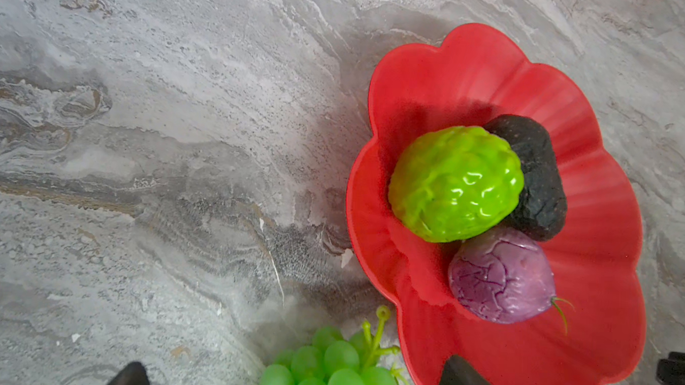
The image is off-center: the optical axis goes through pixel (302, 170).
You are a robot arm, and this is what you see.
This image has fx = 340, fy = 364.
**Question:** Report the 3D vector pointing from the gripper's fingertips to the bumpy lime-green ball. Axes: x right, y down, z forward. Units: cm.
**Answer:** 9.4, -5.3, 10.1

